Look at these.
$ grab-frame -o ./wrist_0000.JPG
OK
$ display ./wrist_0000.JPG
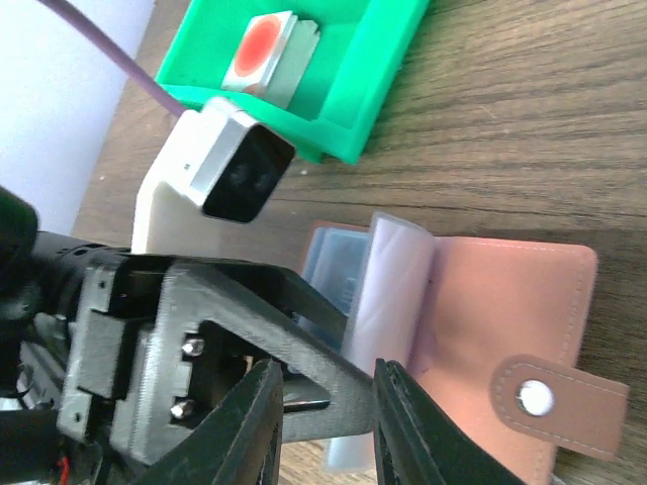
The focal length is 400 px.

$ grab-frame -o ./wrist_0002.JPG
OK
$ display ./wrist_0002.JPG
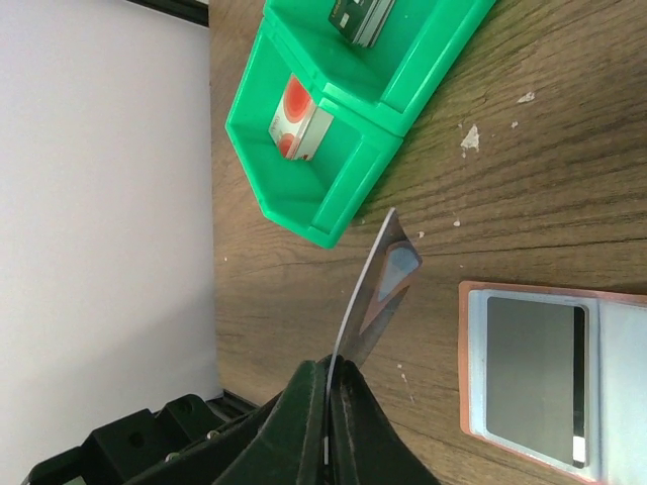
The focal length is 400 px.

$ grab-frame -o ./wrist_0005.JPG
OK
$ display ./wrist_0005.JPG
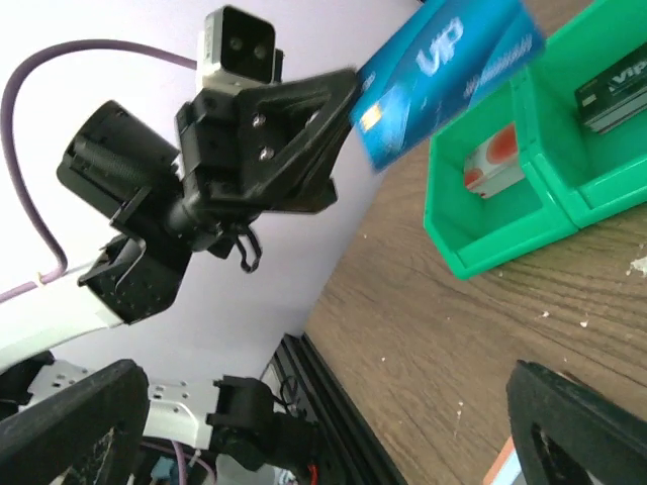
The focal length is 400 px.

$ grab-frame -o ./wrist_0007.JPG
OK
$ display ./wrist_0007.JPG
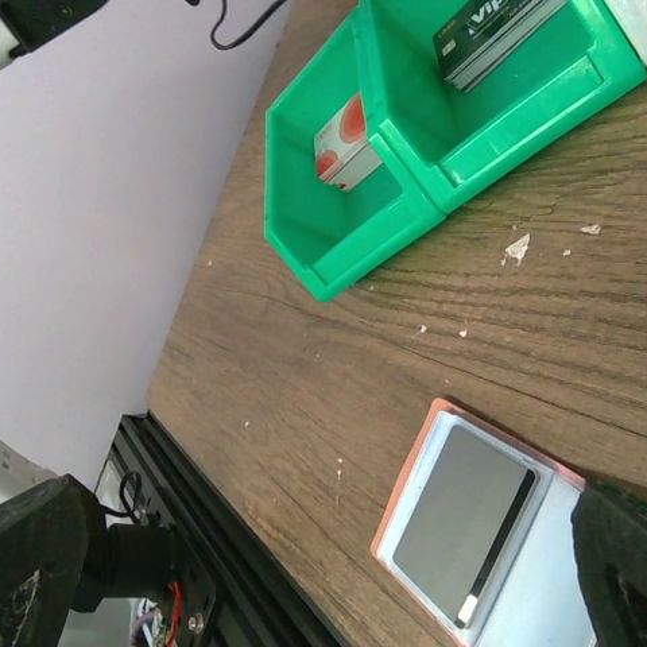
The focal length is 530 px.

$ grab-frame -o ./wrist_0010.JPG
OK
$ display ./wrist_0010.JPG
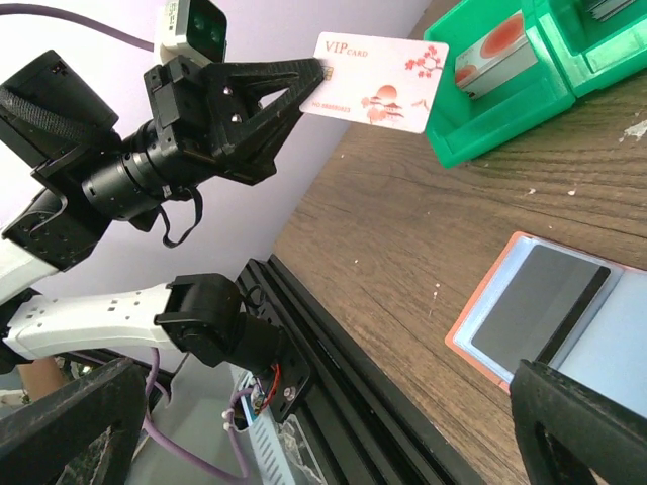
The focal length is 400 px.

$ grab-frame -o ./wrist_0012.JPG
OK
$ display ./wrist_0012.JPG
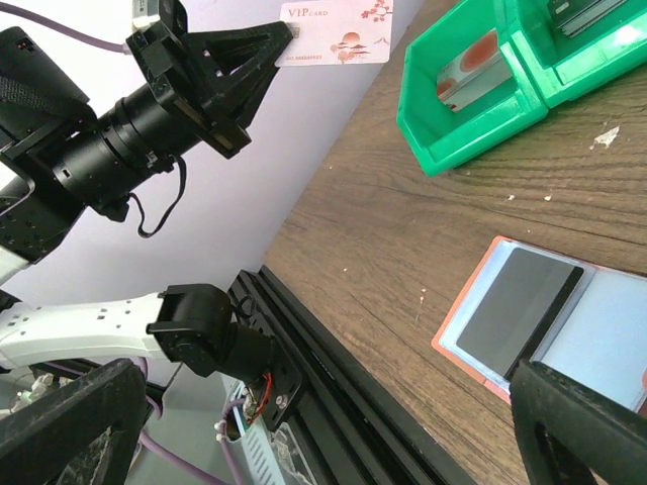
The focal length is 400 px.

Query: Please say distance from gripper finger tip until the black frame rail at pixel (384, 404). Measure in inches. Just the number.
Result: 10.4
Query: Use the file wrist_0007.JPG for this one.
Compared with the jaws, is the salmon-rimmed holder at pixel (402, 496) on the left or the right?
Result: right
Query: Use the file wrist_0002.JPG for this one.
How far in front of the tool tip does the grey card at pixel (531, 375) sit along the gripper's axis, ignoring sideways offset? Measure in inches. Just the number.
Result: 4.0
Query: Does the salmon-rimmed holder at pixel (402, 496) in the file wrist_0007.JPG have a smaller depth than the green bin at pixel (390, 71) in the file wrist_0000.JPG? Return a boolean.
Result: false
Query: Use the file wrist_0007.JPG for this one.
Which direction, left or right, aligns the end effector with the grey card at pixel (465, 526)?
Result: right
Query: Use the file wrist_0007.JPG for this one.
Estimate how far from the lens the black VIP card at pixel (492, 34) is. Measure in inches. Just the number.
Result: 13.7
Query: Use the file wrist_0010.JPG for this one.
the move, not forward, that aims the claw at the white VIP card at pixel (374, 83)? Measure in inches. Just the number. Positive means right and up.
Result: +1.1, +2.3
